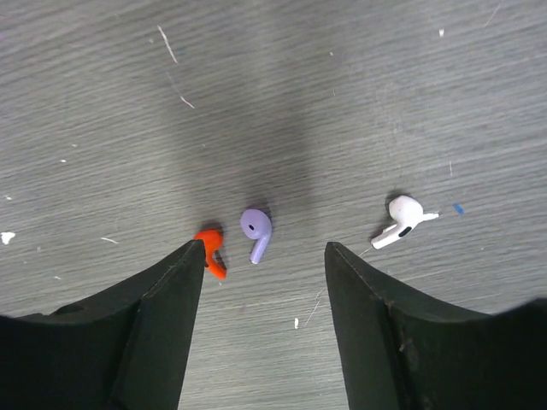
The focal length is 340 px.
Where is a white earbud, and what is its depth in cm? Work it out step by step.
Position in the image: (405, 209)
Opposite edges: (389, 202), (407, 233)
Size in the image = sqrt((407 - 389)**2 + (233 - 202)**2) = 36 px
Physical size ~ 1.8 cm
Depth = focal length * physical size / size in the image = 340 * 1.8 / 36 = 17.0 cm
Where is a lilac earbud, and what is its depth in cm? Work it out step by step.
Position in the image: (255, 222)
Opposite edges: (249, 237), (271, 231)
Size in the image = sqrt((271 - 249)**2 + (237 - 231)**2) = 23 px
Physical size ~ 1.2 cm
Depth = focal length * physical size / size in the image = 340 * 1.2 / 23 = 17.7 cm
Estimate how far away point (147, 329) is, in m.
0.083
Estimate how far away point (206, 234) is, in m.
0.181
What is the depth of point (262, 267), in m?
0.196
